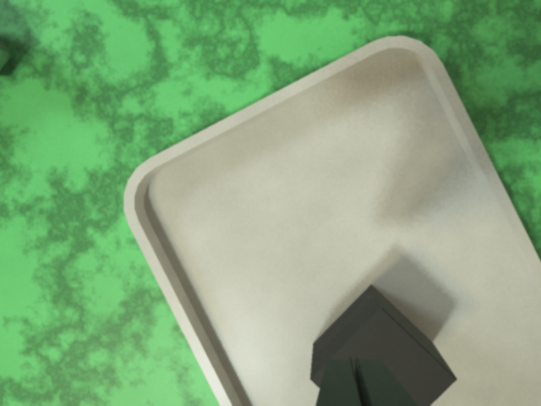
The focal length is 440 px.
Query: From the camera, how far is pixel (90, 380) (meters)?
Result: In this image, the depth of pixel (90, 380) is roughly 0.214 meters.
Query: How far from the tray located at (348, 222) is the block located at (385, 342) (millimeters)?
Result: A string stretched from the block located at (385, 342) to the tray located at (348, 222) would measure 56 millimeters.
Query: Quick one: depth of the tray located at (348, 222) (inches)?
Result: Relative to the camera, the tray located at (348, 222) sits at a depth of 7.6 inches.
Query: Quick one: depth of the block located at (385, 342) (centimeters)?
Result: Seen from the camera, the block located at (385, 342) lies at a depth of 15.5 centimeters.
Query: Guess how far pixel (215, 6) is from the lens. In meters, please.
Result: The z-distance from the camera to pixel (215, 6) is 0.199 meters.
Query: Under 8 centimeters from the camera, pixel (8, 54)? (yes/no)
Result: No.
